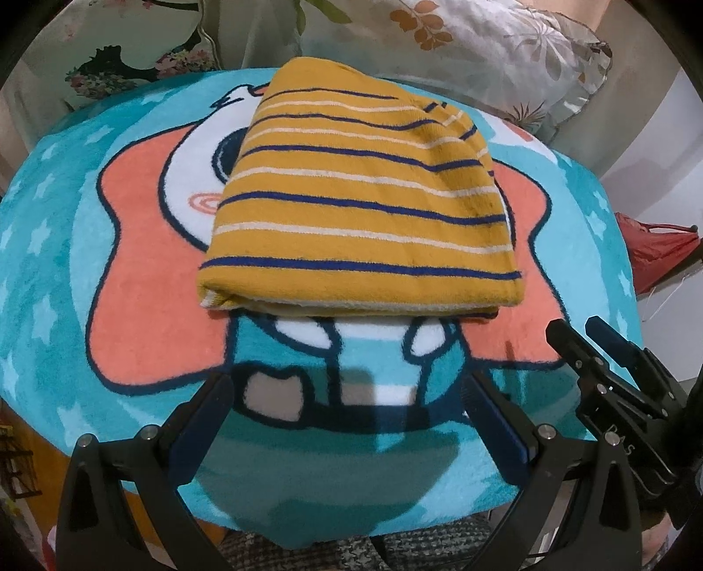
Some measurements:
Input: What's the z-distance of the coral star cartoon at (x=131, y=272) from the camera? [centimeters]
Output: 15.9
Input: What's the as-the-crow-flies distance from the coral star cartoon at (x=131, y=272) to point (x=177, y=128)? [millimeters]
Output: 179
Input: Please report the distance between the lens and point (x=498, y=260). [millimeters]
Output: 156
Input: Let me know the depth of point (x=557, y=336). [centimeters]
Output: 13.1
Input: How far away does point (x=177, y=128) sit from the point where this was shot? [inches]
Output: 8.4
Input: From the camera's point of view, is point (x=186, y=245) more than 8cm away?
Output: Yes
